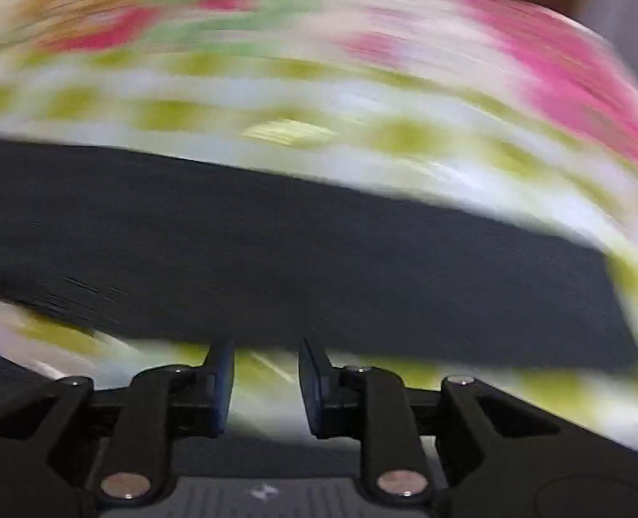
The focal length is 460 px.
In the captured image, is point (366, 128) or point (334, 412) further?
point (366, 128)

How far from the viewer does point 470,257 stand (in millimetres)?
313

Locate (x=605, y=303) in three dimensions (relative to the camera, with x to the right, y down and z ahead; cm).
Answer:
(22.4, 3.6, 31.9)

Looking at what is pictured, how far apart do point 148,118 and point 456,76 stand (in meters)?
0.36

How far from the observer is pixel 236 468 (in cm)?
20.7

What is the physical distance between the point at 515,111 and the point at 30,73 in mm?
560

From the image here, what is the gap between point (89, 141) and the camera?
1.186 ft

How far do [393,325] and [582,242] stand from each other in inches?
8.48

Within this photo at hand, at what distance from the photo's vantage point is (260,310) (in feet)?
0.84

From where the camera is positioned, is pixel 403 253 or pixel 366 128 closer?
pixel 403 253

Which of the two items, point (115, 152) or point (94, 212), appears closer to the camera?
point (94, 212)

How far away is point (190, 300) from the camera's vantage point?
0.25 m

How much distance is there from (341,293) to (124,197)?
155mm

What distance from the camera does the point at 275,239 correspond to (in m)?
0.29

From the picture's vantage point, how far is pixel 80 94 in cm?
41.0

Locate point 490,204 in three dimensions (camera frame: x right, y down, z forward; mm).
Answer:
(140, -43, 367)

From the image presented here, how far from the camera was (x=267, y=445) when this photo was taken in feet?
0.72

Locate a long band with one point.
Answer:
(207, 248)
